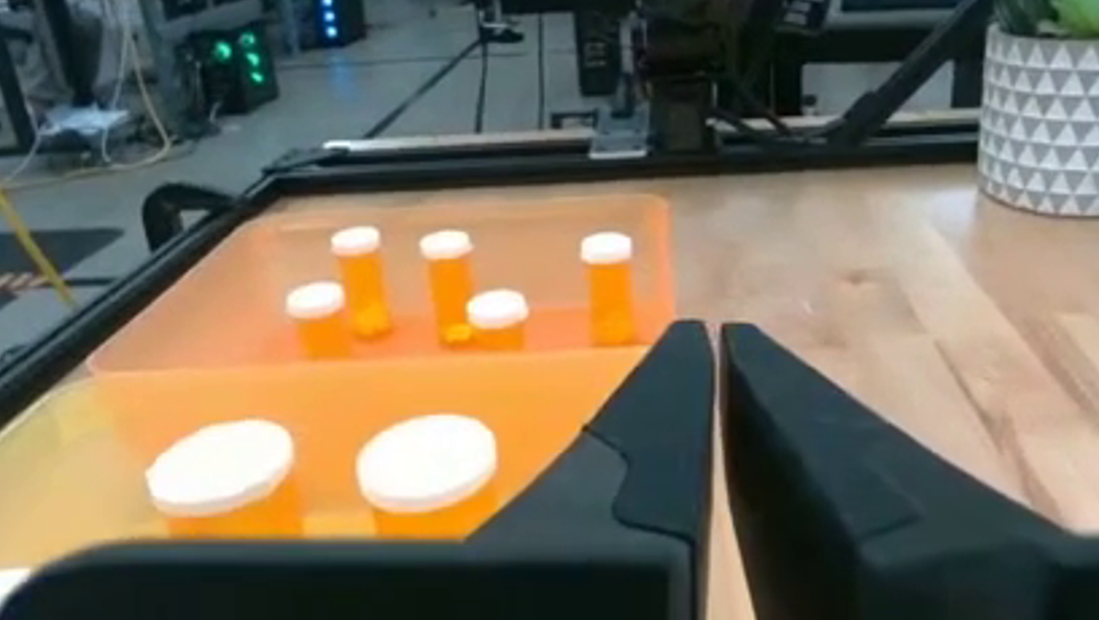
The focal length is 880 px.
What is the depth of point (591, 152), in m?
0.77
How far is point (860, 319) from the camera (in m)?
0.49
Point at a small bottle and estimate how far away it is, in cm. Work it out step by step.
Position in the image: (356, 243)
Edge pixels: (354, 227), (367, 337)
Size in pixels = √((367 - 354)² + (337 - 227)²) = 111 px
Real size ≈ 6.6 cm
Distance from the camera = focal length × real size / size in pixels = 880 × 6.6 / 111 = 52.3 cm
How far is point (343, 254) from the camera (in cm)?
48.7
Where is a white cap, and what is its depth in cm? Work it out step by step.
Position in the image: (429, 459)
Edge pixels: (360, 477), (494, 450)
Size in pixels = √((494 - 360)² + (477 - 450)²) = 137 px
Real size ≈ 4.3 cm
Distance from the camera = focal length × real size / size in pixels = 880 × 4.3 / 137 = 27.6 cm
